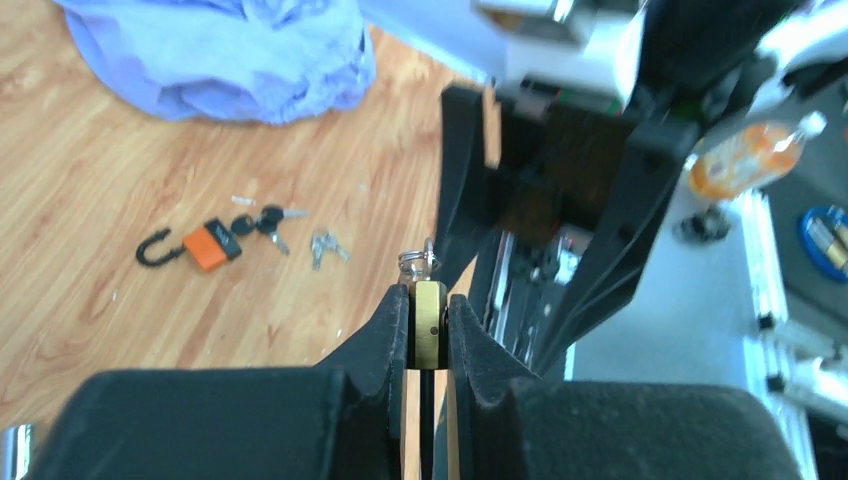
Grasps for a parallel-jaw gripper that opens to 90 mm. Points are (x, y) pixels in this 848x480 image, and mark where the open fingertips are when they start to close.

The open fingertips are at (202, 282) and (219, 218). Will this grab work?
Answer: Yes

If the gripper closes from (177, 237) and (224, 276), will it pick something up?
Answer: Yes

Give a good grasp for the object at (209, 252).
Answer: [[185, 230], [222, 276]]

